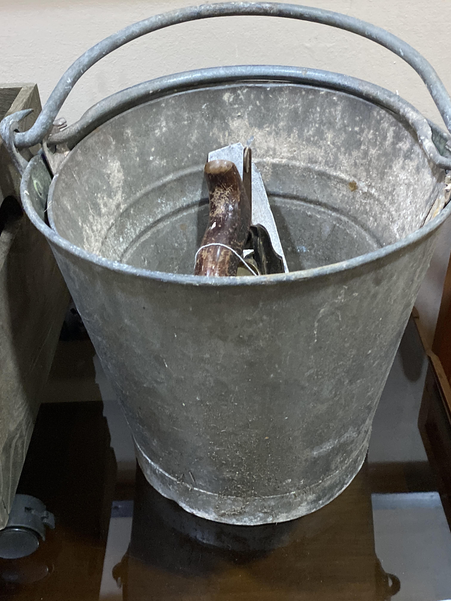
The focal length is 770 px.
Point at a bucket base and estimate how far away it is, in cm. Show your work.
Position in the image: (252, 505)
Edge pixels: (151, 485), (351, 481)
Apparent size = sqrt((351 - 151)**2 + (485 - 481)**2) = 200 px
Actual size ~ 17.0 cm
Depth = focal length * actual size / apparent size = 770 * 17.0 / 200 = 65.5 cm
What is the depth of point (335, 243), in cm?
71.0
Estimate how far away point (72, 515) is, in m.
0.68
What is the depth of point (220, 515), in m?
0.65
